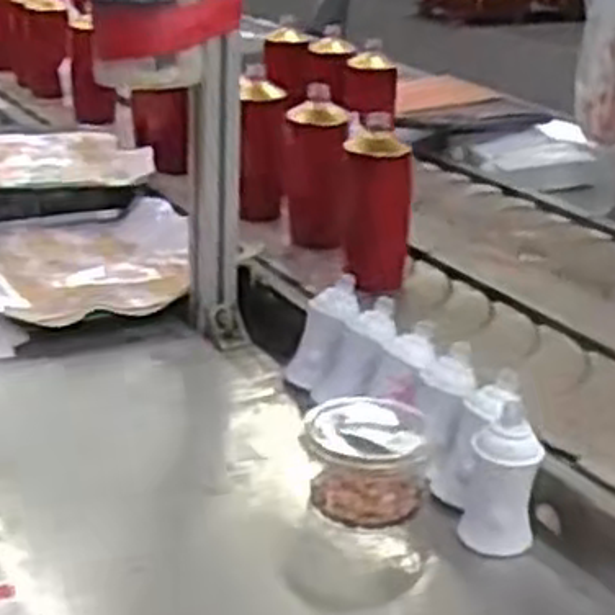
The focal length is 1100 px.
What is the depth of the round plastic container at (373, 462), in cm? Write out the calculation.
Endpoints: (365, 396), (365, 528)
Real span ≈ 11.2 cm
Span in pixels = 528 − 396 = 132 px
Depth = focal length × real span / span in pixels = 1100 × 11.2 / 132 = 93.3 cm
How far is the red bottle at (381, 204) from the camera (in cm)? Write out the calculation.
Endpoints: (377, 111), (377, 296)
Real span ≈ 21.8 cm
Span in pixels = 296 − 111 = 185 px
Depth = focal length × real span / span in pixels = 1100 × 21.8 / 185 = 129.6 cm
